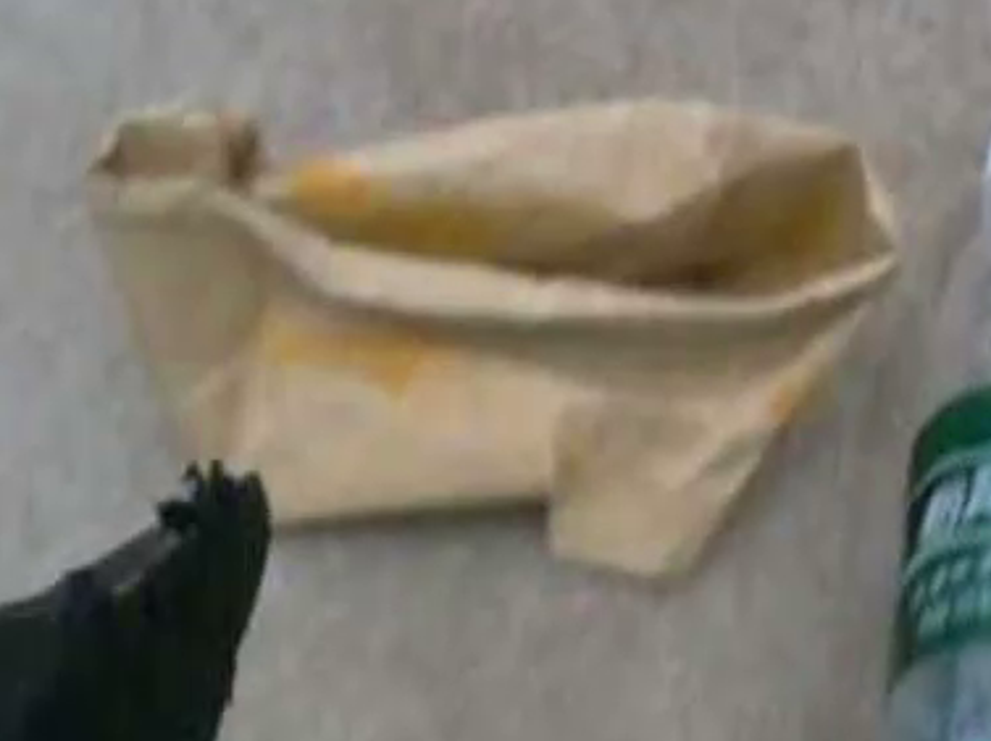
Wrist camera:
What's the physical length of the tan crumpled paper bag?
6.8 in
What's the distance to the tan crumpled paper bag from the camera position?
12.3 in
